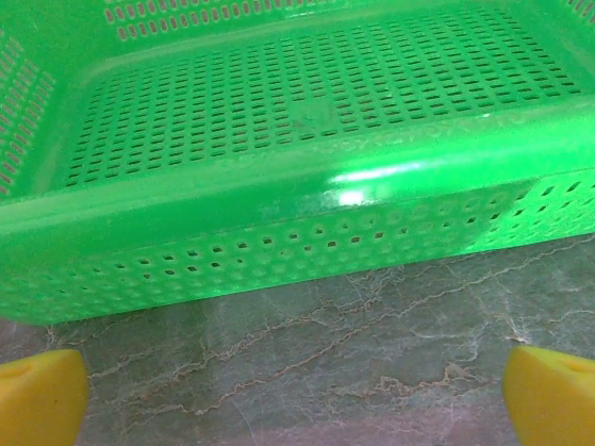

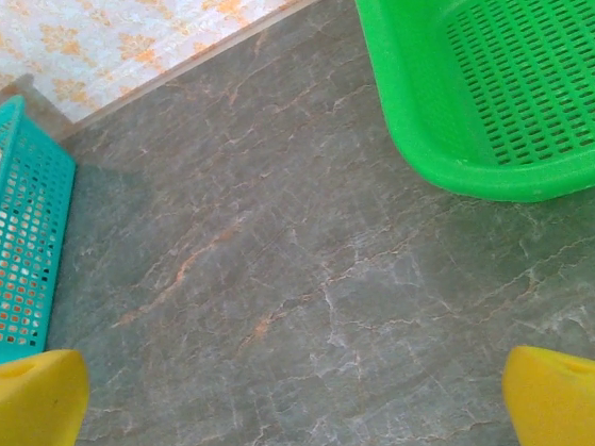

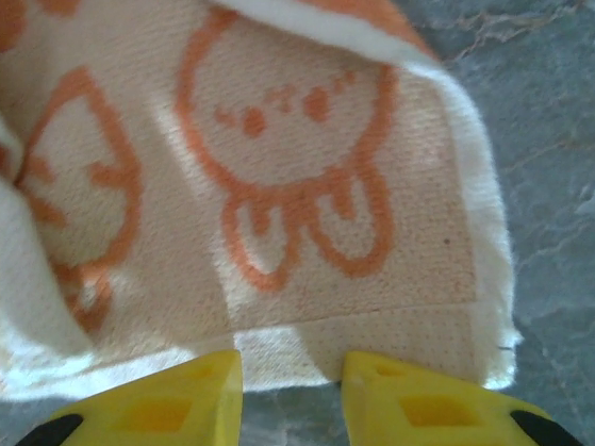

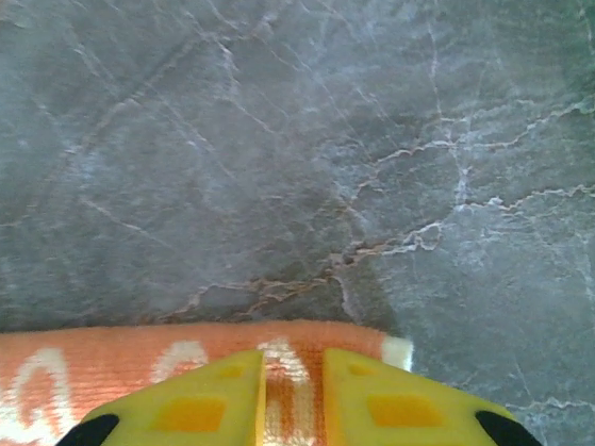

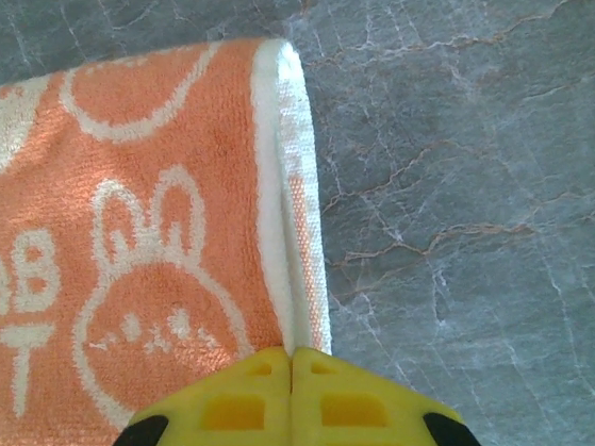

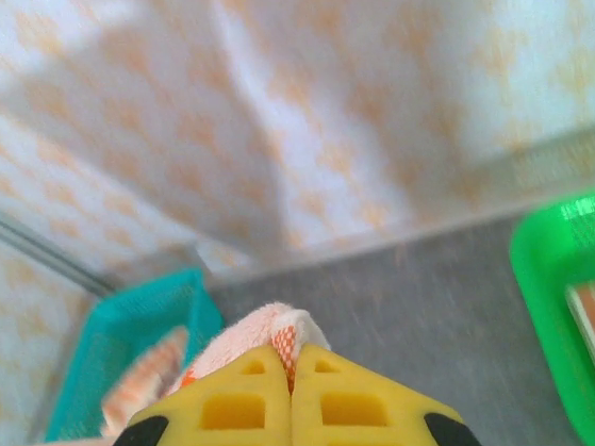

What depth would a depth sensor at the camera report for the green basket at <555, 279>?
46.0 centimeters.

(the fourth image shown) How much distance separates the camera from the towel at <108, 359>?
10.9 centimeters.

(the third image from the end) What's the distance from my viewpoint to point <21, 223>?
11.6 centimeters.

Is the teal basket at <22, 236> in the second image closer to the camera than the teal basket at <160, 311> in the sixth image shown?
Yes.

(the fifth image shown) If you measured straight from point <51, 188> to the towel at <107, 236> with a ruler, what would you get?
2.3 centimeters.

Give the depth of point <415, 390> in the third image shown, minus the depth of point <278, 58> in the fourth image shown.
-2.6 centimeters.

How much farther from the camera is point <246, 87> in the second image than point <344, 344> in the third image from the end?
35.5 centimeters.

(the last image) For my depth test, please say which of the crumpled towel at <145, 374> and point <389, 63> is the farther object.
The crumpled towel at <145, 374>.

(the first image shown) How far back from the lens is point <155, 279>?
14.0 centimeters.

